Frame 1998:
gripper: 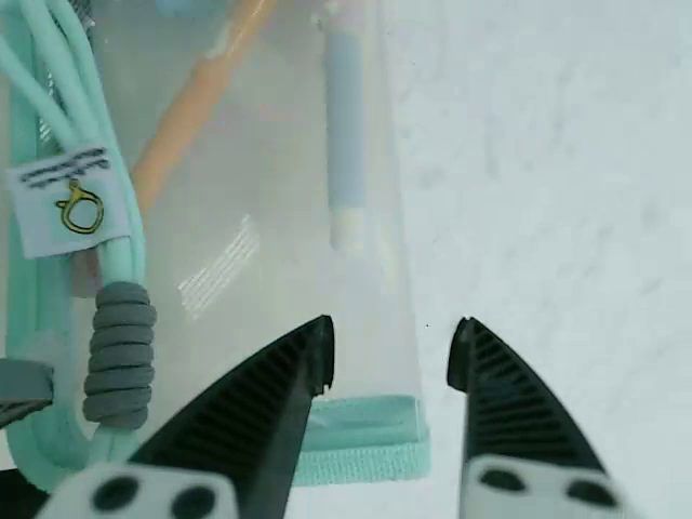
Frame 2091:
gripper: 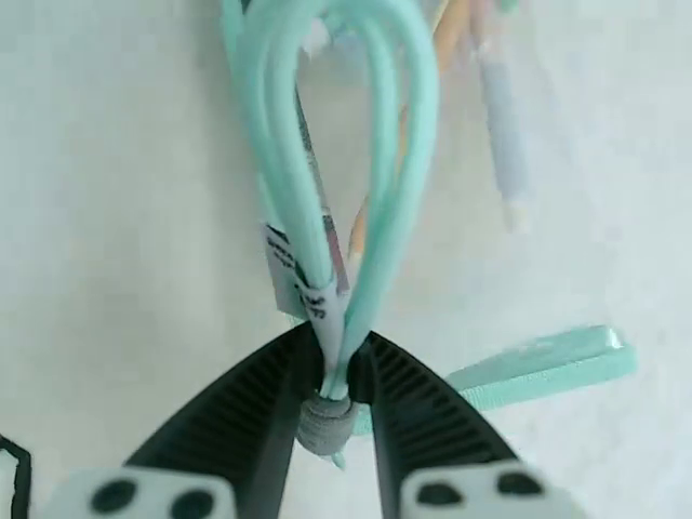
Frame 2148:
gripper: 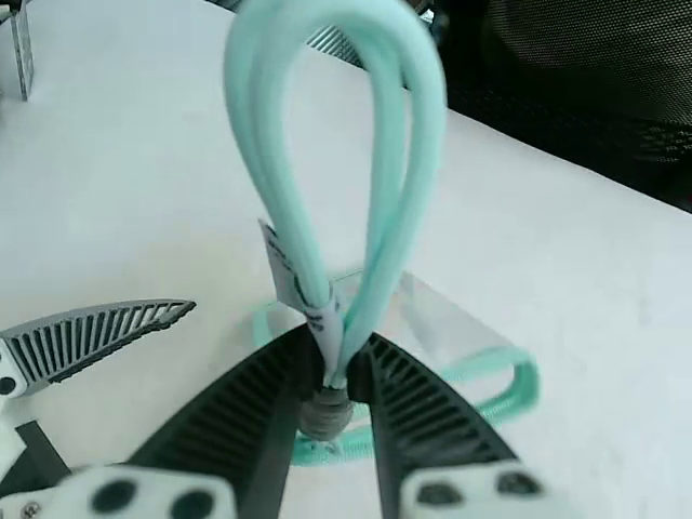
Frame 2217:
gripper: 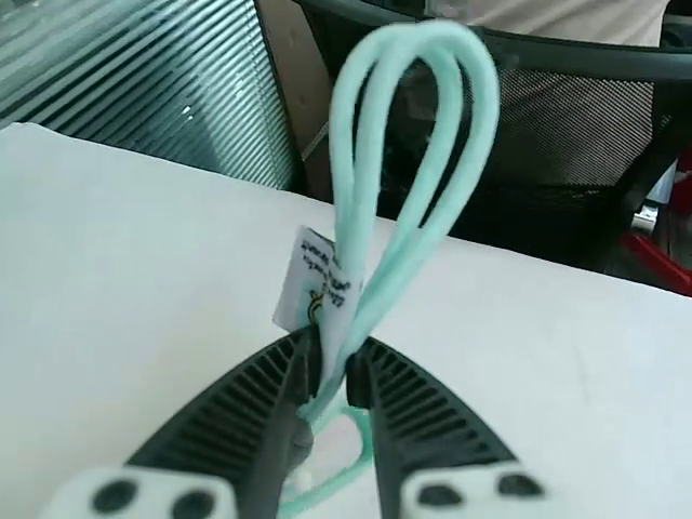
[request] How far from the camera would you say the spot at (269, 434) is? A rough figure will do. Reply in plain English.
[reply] The depth is 9 cm.
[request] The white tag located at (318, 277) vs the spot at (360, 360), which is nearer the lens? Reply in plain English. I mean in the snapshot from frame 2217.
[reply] The spot at (360, 360) is closer to the camera.
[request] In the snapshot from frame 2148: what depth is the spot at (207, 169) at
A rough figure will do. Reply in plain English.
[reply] Roughly 46 cm.
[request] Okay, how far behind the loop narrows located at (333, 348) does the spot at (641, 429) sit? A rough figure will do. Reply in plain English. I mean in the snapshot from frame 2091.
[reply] I'd say 14 cm.
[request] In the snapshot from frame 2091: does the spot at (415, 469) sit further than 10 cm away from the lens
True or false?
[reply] false
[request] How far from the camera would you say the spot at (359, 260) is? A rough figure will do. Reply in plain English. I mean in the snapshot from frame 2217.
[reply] Looks like 12 cm.
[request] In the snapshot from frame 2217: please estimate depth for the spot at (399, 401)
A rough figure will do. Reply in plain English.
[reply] It's roughly 10 cm from the lens.
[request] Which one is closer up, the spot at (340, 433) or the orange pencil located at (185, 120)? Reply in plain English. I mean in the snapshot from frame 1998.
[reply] That would be the spot at (340, 433).
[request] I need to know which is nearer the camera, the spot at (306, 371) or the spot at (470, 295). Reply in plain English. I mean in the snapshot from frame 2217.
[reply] The spot at (306, 371) is closest.
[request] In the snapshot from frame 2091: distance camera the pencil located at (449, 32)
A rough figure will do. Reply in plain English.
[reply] Somewhere near 23 cm.
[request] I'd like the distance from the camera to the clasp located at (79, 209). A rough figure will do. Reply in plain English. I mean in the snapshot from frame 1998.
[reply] Roughly 15 cm.
